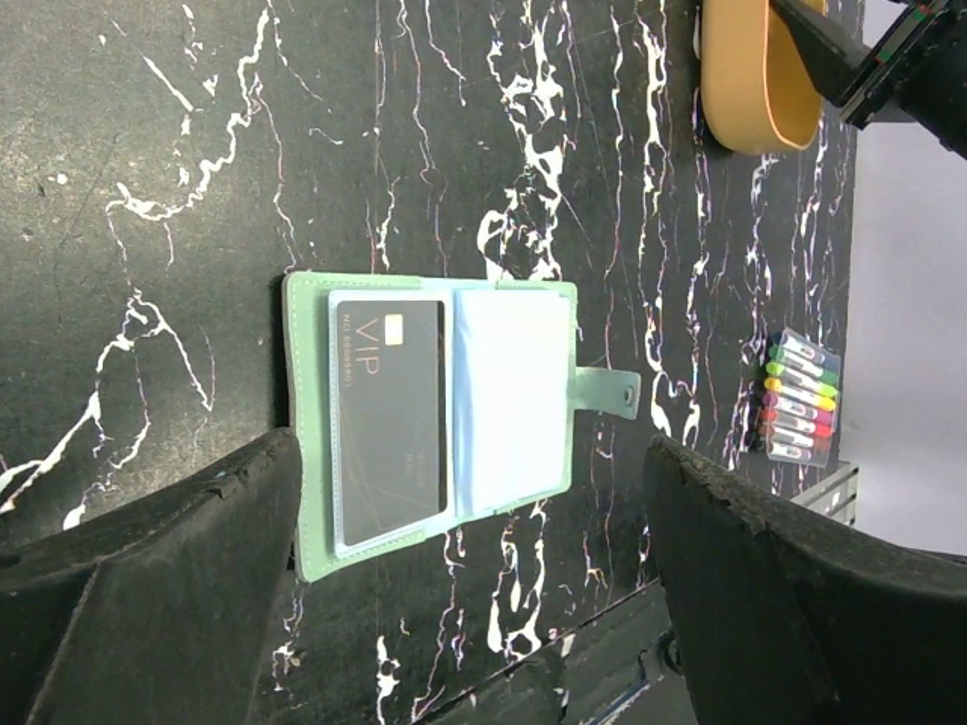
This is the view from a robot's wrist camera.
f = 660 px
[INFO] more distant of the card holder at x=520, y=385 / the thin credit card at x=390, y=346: card holder
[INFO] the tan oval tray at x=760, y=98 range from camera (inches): 14.8
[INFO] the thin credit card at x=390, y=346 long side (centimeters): 8.6
